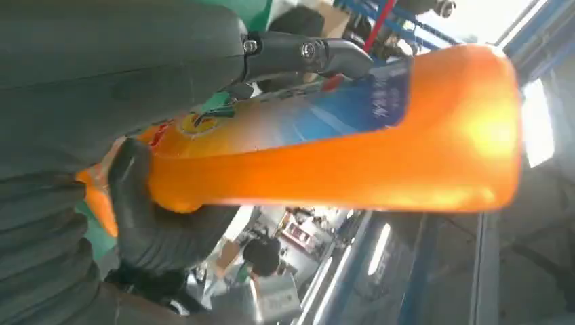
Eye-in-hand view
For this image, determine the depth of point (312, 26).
Close to 77.9 cm.
